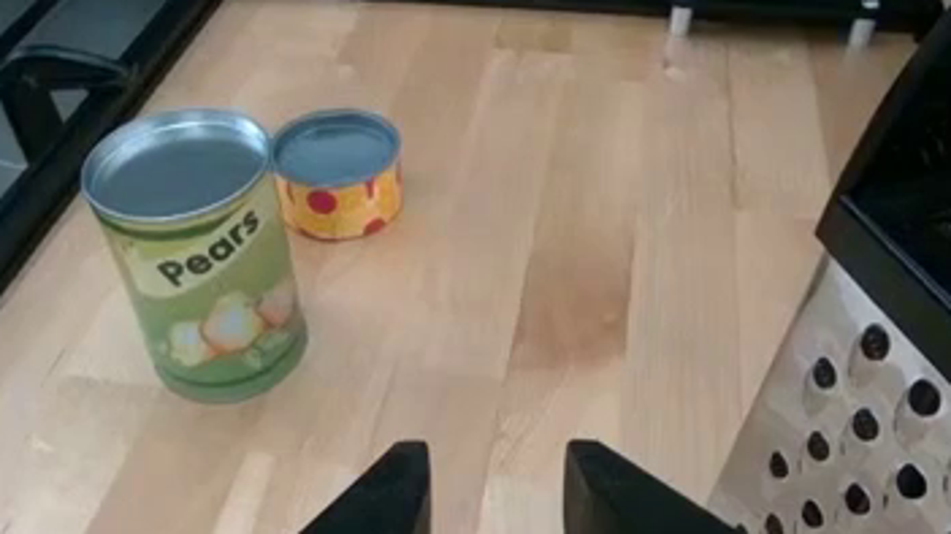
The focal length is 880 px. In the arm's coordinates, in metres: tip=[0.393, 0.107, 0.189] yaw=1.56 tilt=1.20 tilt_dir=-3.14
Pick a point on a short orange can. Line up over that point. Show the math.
Short orange can: at (340, 174)
Spot straight below the gripper: below the image
Offset right in the image ≈ -0.050 m
Offset up in the image ≈ 0.281 m
Image right, in the arm's axes = (cos(yaw), sin(yaw)) = (cos(1.56), sin(1.56)) = (0.011, 1.000)
Image up, in the arm's axes = (-sin(yaw), cos(yaw)) = (-1.000, 0.011)
Move = offset right × image right + offset up × image up = -0.050 × (0.011, 1.000) + 0.281 × (-1.000, 0.011) = (-0.282, -0.047) m
Target = tip + move = (0.393, 0.107) + (-0.282, -0.047) = (0.111, 0.060) m
Distance to move = √((-0.282)² + (-0.047)²) = 0.286 m
Lined up before moving (within 0.02 m)? 0.286 ≥ 0.02, so no
